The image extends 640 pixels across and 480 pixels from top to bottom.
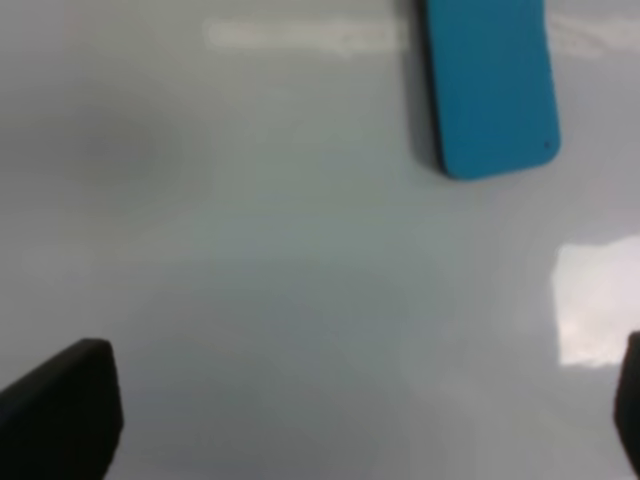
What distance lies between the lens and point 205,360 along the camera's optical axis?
0.918ft

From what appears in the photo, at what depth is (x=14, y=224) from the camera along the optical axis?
269 mm

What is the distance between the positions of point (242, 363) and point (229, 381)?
1.0cm

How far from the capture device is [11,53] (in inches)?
10.29

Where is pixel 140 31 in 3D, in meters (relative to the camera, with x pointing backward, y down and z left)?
(-0.266, -0.092, 0.080)

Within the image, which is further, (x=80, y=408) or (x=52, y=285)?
(x=52, y=285)

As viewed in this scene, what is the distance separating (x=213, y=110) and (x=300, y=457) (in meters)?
0.166

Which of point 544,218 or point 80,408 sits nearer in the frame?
point 80,408

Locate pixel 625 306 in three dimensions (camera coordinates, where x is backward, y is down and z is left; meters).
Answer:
(-0.305, 0.031, -0.149)

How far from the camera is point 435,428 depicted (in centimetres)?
29.6

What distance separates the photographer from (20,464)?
7.7 cm

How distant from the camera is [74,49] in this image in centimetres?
26.4

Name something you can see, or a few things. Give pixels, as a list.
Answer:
- eraser [490, 85]

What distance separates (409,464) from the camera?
295mm

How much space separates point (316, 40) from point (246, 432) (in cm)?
18.3

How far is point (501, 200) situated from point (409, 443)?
12.5 cm

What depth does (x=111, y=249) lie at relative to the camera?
0.275 m
